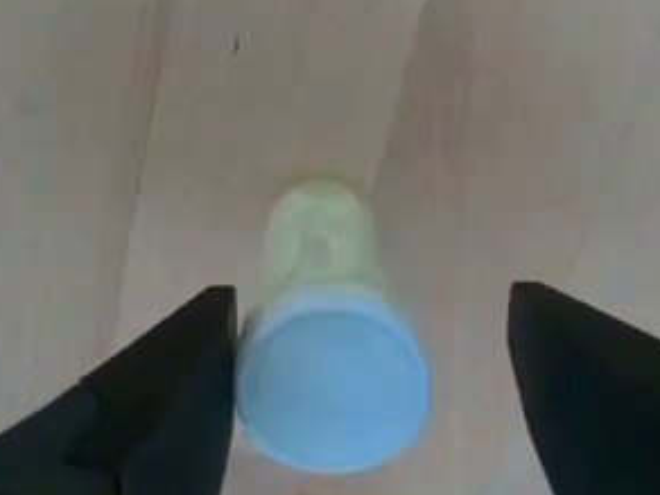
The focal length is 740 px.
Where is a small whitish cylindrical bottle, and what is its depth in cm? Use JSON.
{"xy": [333, 376], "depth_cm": 9.6}
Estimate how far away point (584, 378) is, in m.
0.084
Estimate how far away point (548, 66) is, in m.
0.143
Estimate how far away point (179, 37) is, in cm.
14.4
